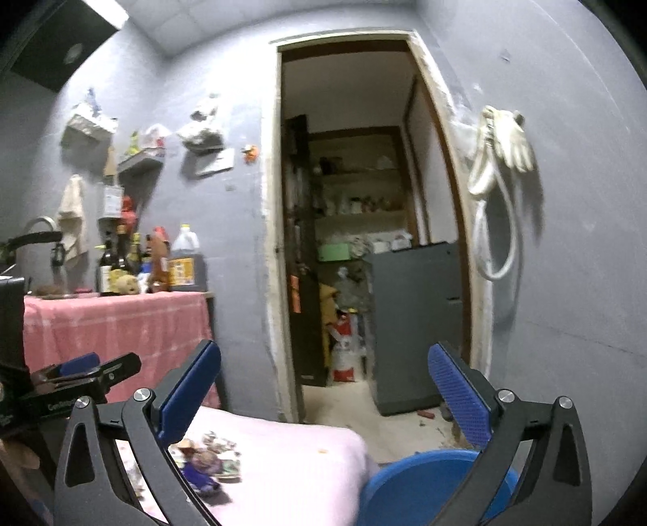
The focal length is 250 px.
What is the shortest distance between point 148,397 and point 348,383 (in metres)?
1.73

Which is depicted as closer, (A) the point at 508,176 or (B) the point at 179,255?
(A) the point at 508,176

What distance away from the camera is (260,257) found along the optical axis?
825 millimetres

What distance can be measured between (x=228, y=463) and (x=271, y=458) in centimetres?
6.6

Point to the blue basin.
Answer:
[421,482]

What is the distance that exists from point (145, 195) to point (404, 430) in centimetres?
164.6

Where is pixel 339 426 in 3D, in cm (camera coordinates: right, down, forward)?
(9.4, 79.6, 108.5)

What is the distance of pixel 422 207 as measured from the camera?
1.82m

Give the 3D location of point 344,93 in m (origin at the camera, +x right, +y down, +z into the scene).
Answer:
(0.178, -1.346, 1.550)

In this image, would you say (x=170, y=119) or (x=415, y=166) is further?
(x=415, y=166)

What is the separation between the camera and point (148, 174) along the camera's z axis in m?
0.91

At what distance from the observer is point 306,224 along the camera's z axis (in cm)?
166.9

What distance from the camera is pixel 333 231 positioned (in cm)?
208.1

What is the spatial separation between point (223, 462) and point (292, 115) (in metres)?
2.19

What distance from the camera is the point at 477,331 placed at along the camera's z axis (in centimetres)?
73.3

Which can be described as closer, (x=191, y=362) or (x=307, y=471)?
(x=191, y=362)

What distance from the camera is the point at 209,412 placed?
416 millimetres

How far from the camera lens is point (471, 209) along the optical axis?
2.396 feet
